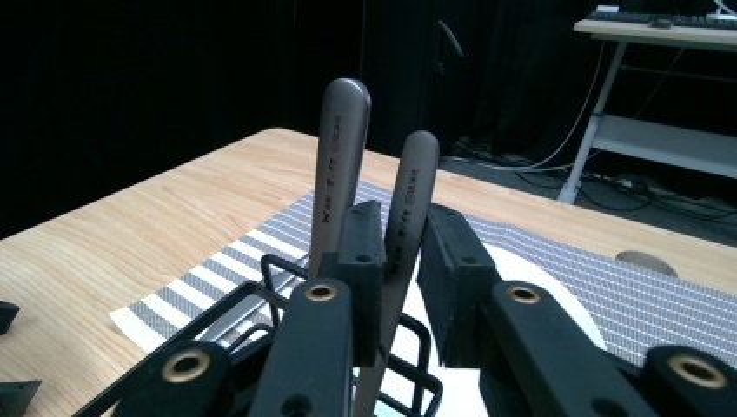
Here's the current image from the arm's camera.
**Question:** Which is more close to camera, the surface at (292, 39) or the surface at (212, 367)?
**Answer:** The surface at (212, 367).

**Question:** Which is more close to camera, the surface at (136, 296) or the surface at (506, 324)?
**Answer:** The surface at (506, 324).

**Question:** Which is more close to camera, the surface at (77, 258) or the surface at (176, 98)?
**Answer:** The surface at (77, 258).

